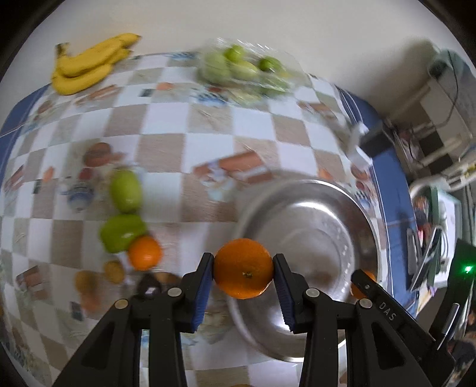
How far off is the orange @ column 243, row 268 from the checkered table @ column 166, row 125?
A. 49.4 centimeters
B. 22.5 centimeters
B

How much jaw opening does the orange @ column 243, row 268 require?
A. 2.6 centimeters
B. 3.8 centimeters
B

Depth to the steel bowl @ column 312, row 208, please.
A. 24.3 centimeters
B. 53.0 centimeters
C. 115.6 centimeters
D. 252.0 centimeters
A

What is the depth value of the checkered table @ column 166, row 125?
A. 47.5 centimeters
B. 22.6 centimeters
B

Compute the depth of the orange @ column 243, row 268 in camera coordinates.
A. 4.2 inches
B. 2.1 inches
A

